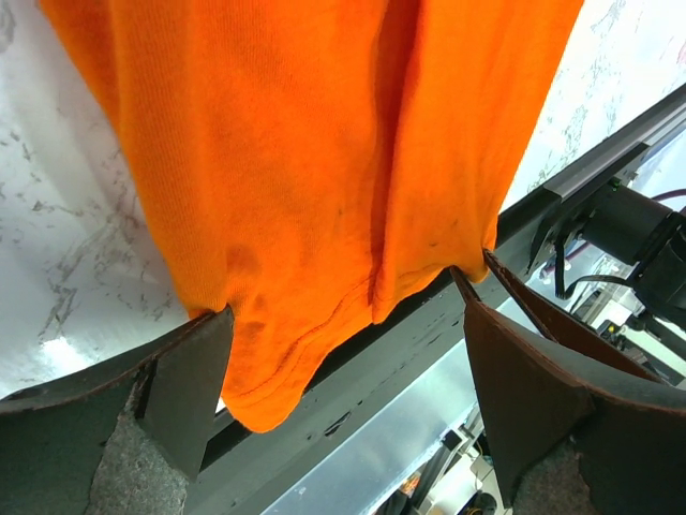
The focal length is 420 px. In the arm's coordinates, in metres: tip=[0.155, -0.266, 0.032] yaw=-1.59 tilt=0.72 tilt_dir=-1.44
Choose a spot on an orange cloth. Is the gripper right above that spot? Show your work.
Orange cloth: at (325, 150)
Where the gripper would land: (308, 278)
Offset right in the image ≈ 0.013 m
Offset up in the image ≈ 0.048 m
Image right, in the arm's axes = (cos(yaw), sin(yaw)) = (cos(-1.59), sin(-1.59)) = (-0.019, -1.000)
Image up, in the arm's axes = (-sin(yaw), cos(yaw)) = (1.000, -0.019)
Move = offset right × image right + offset up × image up = 0.013 × (-0.019, -1.000) + 0.048 × (1.000, -0.019) = (0.048, -0.014) m
Goal = tip + move = (0.155, -0.266) + (0.048, -0.014) = (0.203, -0.280) m
Distance to move = √(0.048² + (-0.014)²) = 0.050 m
Lined up (within 0.02 m)? 0.050 ≥ 0.02, so no
